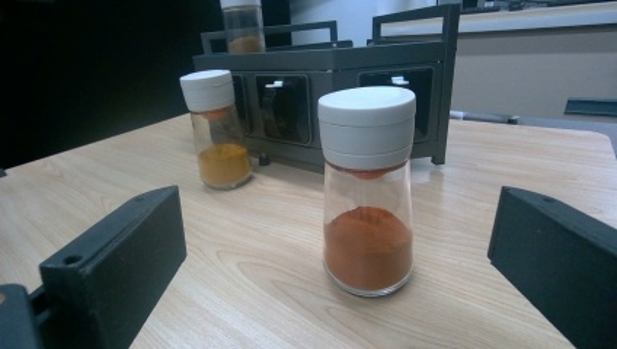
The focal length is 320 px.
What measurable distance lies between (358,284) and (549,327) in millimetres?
126

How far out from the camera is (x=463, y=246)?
287mm

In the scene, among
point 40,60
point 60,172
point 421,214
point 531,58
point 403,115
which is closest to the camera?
point 403,115

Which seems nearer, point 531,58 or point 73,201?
point 73,201

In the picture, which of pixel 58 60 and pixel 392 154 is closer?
pixel 392 154

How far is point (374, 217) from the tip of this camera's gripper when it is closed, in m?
0.11

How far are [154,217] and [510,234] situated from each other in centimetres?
9.5

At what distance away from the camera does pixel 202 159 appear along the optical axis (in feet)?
1.38

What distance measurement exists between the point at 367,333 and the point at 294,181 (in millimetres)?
255

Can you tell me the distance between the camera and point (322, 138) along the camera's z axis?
20.9 centimetres

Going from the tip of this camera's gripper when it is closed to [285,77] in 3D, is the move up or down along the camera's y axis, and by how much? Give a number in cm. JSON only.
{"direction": "up", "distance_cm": 13.0}

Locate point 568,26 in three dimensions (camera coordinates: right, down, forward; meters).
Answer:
(1.049, -0.595, 1.267)

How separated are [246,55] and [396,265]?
0.34 m

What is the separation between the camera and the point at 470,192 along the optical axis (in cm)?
37.0

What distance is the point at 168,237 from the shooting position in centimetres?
8.4

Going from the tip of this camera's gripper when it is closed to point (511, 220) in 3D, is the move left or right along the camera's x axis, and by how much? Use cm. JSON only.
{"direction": "right", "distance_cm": 4.8}

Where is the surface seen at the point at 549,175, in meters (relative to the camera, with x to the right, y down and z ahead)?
(0.300, 0.001, 0.389)

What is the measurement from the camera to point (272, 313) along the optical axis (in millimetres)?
240

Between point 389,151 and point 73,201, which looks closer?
point 389,151

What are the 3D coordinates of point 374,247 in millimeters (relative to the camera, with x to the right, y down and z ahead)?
(47, 52, 224)

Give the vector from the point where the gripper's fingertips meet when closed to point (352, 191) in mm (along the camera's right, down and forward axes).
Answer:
(21, 4, 98)

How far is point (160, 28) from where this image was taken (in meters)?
1.38

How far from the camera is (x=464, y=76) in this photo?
1.54 meters

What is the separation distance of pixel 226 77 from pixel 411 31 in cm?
145.8

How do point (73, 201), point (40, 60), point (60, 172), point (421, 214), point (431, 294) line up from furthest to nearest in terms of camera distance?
point (40, 60) > point (60, 172) > point (73, 201) > point (421, 214) > point (431, 294)

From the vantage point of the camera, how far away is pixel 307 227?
1.111 ft

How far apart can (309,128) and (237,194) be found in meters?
0.13
